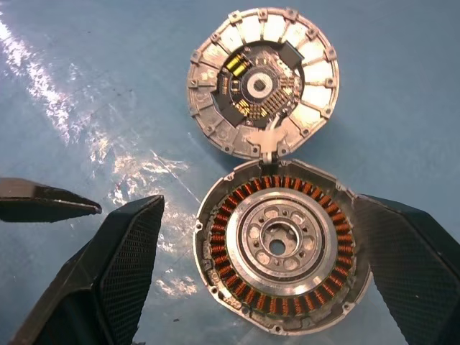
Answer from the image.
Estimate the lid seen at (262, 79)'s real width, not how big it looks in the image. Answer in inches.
3.5
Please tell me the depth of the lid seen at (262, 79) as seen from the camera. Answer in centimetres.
17.1
